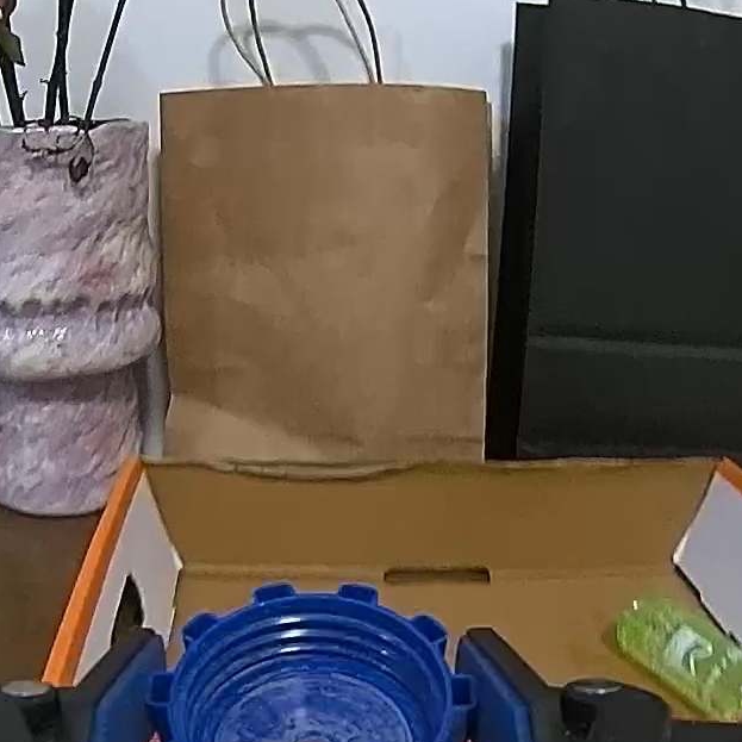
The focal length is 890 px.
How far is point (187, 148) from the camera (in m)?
0.541
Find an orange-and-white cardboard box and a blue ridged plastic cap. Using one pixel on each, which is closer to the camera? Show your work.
Orange-and-white cardboard box: pixel (528, 550), depth ≈ 48.5 cm
Blue ridged plastic cap: pixel (309, 717), depth ≈ 14.4 cm
Compare the depths: 14.4 < 48.5
Answer: blue ridged plastic cap
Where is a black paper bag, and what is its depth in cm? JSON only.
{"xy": [706, 174], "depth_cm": 46.3}
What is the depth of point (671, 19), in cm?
44.0
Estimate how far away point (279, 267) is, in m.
0.541
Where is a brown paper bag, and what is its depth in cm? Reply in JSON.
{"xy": [322, 217], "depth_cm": 53.1}
